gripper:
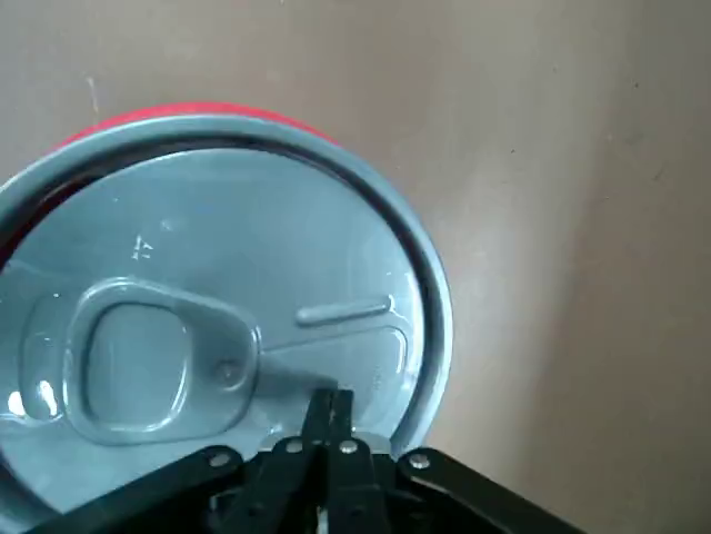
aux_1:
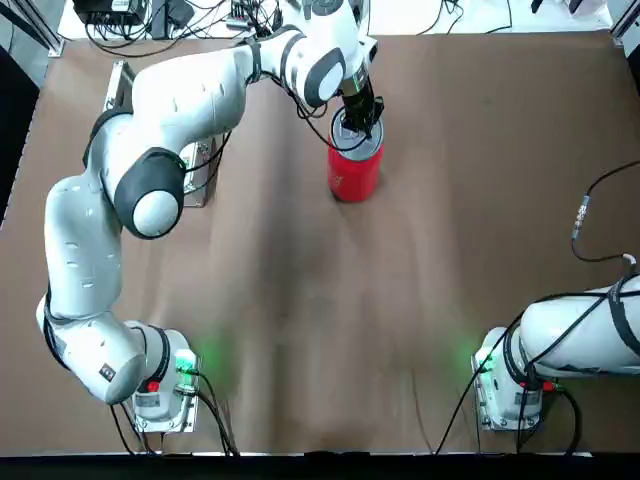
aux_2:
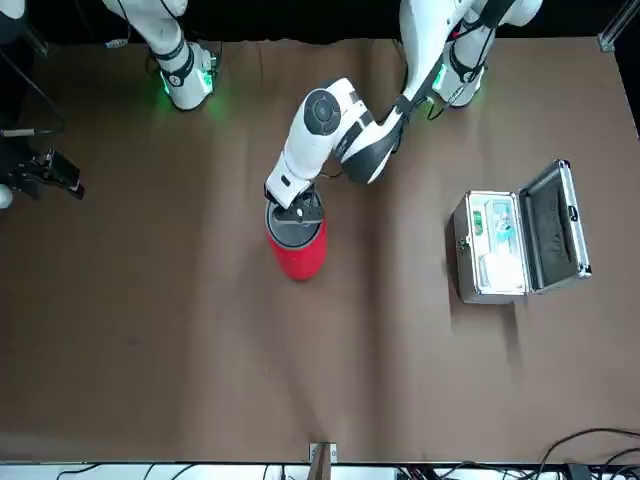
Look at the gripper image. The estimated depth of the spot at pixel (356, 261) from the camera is 0.16 m.
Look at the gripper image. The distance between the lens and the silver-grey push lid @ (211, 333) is 0.15 m.
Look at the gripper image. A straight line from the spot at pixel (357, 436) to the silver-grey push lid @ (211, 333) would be 0.06 m long.
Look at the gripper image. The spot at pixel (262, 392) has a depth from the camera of 0.16 m.
